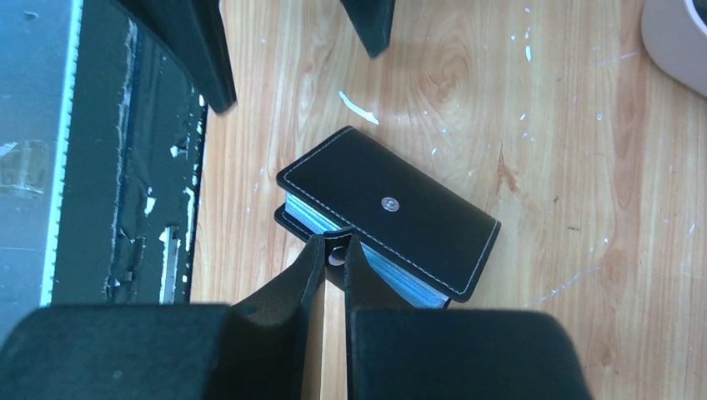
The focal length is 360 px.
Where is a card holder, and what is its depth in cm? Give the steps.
Location: (354, 187)
Opposite edges: (292, 162), (480, 273)
Span in the image = √((480 − 292)² + (273 − 162)²) = 218 px
True span ≈ 10.2 cm
Distance = focal length × true span ÷ span in the image = 360 × 10.2 ÷ 218 = 16.8 cm
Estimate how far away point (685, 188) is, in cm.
19.0
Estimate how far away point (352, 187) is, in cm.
17.6
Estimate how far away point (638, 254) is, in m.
0.193
